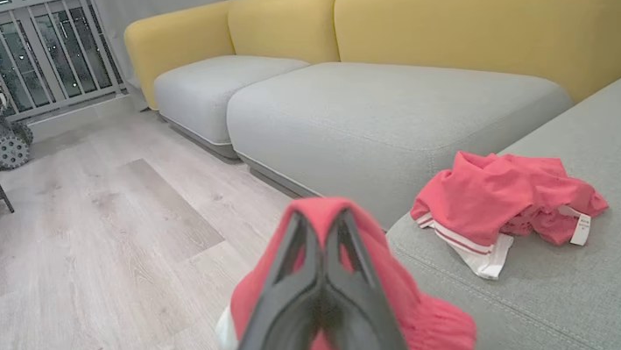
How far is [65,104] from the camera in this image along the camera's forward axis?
3.637m

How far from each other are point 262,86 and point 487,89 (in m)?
0.872

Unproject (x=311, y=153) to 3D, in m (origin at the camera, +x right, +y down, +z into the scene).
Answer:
(0.001, -0.067, 1.275)

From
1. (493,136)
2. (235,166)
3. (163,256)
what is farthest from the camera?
(235,166)

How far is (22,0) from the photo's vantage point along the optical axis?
3.343 m

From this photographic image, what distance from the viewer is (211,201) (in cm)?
172.0

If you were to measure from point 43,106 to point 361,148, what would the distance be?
3.456 m

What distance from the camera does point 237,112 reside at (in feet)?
5.562

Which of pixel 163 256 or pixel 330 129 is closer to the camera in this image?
pixel 330 129

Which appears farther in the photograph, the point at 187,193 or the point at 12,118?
the point at 12,118

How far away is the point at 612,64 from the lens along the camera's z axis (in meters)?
1.061

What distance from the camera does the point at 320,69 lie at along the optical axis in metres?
1.670

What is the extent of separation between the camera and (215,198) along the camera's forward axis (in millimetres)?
1724

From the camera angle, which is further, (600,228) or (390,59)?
(390,59)

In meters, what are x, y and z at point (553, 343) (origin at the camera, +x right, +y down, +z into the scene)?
(0.250, 0.174, 0.427)

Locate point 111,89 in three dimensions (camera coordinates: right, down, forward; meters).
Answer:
(-1.721, -0.748, 3.748)

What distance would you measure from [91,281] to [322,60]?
4.517ft

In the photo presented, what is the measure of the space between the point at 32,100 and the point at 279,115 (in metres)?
3.056

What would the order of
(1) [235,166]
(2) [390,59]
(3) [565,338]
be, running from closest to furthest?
(3) [565,338] → (2) [390,59] → (1) [235,166]

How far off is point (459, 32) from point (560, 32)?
1.129 feet

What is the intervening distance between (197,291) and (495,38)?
3.751 feet

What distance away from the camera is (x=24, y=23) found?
3.367m

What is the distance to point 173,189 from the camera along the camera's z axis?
6.305 feet
